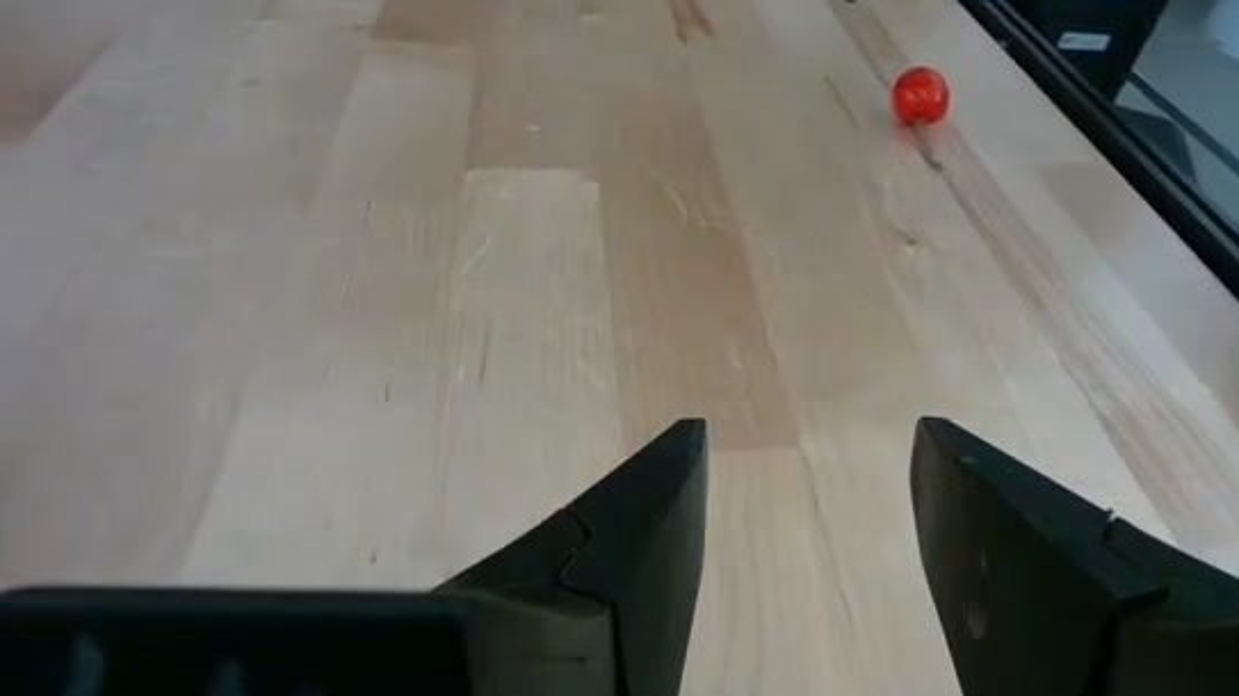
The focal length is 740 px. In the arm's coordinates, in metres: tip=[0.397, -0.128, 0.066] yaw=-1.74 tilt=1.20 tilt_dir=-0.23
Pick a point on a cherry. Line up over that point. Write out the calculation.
Cherry: at (920, 96)
Going straight down, the gripper lands at: (730, 663)
Error right in the picture ≈ 0.082 m
Error up in the picture ≈ 0.244 m
Picture right, in the arm's axes = (cos(yaw), sin(yaw)) = (cos(-1.74), sin(-1.74)) = (-0.168, -0.986)
Picture up, in the arm's axes = (-sin(yaw), cos(yaw)) = (0.986, -0.168)
Move = error right * picture right + error up * picture up = 0.082 * (-0.168, -0.986) + 0.244 * (0.986, -0.168) = (0.227, -0.122) m
New position = tip + move = (0.397, -0.128) + (0.227, -0.122) = (0.624, -0.250) m
Distance to move = sqrt(0.227^2 + (-0.122)^2) = 0.258 m
Lined up before the move (within 0.02 m)? 0.258 >= 0.02, so no
